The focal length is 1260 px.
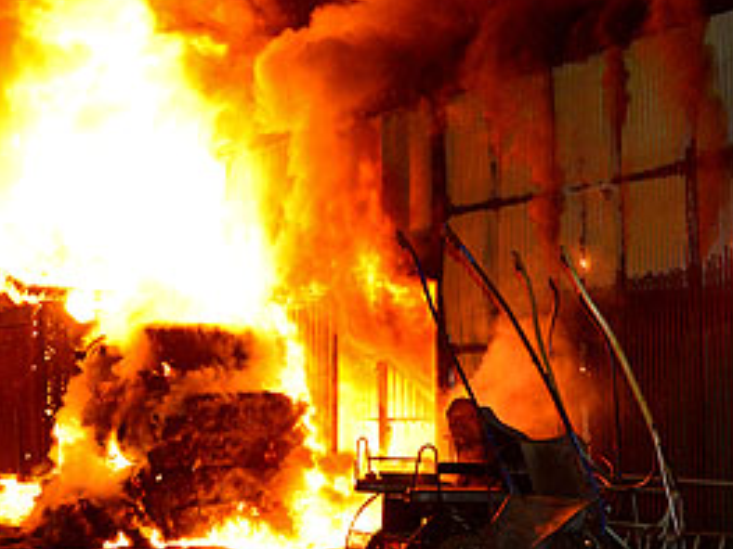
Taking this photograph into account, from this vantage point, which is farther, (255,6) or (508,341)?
(255,6)

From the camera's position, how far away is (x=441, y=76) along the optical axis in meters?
16.4

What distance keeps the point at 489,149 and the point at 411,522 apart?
5.14 m

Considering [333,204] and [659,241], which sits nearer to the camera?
[659,241]

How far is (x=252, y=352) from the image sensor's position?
17017 millimetres

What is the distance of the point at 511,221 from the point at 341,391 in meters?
4.07

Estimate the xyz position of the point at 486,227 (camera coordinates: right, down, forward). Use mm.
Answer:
(1476, -585, 15437)

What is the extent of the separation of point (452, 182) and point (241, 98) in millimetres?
5021

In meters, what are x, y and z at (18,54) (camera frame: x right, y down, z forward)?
(-5.65, -3.59, 20.74)

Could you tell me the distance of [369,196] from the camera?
1710 centimetres

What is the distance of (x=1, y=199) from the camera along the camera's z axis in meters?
22.5

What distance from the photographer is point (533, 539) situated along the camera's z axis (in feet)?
30.6

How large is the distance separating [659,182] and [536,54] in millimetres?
2513

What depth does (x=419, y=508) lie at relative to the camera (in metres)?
11.1

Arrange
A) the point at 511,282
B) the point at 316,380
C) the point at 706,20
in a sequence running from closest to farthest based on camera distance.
1. the point at 706,20
2. the point at 511,282
3. the point at 316,380

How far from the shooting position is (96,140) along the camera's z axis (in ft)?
68.2

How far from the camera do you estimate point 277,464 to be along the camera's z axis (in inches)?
633

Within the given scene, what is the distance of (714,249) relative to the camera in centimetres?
1258

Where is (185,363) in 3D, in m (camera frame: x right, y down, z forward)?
(-2.28, 1.12, 16.08)

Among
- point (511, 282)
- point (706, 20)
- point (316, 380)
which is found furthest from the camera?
point (316, 380)

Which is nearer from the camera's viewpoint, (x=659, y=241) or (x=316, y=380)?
(x=659, y=241)

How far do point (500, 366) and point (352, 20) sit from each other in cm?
576

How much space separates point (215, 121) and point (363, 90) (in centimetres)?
352
